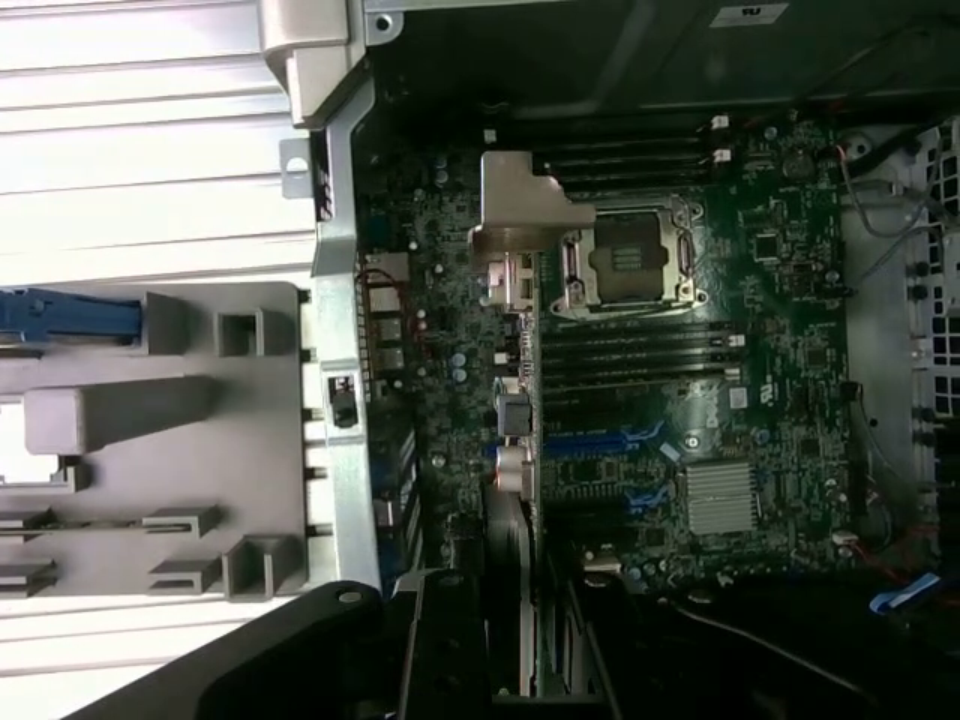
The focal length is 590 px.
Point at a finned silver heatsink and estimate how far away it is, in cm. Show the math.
Location: (722, 506)
Opposite edges: (718, 463), (723, 533)
Size in the image = √((723 − 718)² + (533 − 463)²) = 70 px
True size ≈ 4.6 cm
Distance from the camera = focal length × true size ÷ size in the image = 590 × 4.6 ÷ 70 = 38.8 cm
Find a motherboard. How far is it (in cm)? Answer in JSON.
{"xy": [687, 374], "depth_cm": 37.7}
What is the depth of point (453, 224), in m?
0.373
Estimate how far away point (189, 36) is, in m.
0.386
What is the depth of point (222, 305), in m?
0.388
